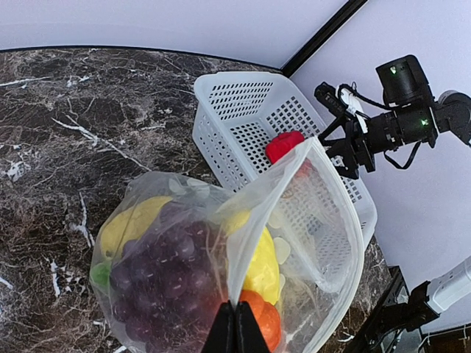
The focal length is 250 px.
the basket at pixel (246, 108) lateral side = right
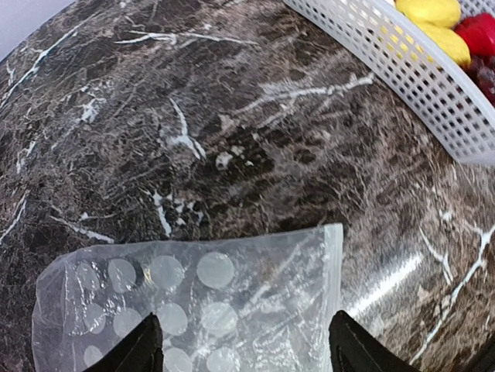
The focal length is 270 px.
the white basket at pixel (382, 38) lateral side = right
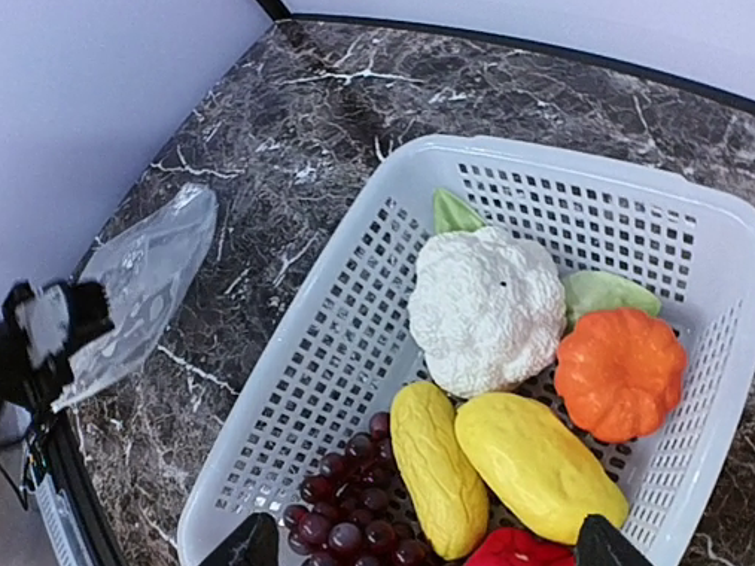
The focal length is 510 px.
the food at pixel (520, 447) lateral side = right
